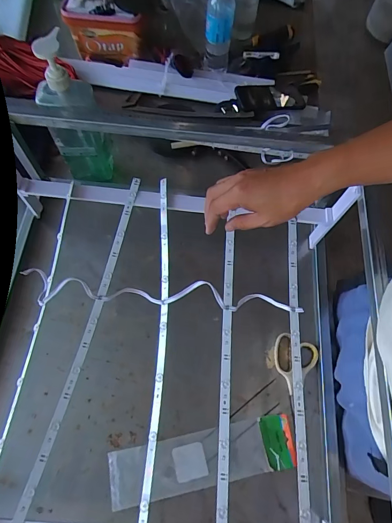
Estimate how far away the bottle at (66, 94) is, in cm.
58.9
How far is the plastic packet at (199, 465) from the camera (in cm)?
52.5
